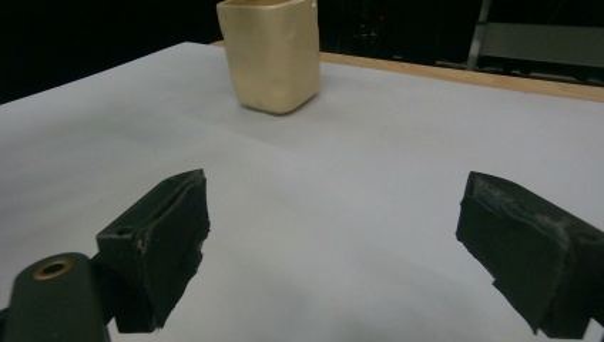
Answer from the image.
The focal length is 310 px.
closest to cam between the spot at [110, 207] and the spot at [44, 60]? the spot at [110, 207]
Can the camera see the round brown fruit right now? no
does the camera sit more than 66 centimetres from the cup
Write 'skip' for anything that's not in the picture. no
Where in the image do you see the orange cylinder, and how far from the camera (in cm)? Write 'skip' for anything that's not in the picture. skip
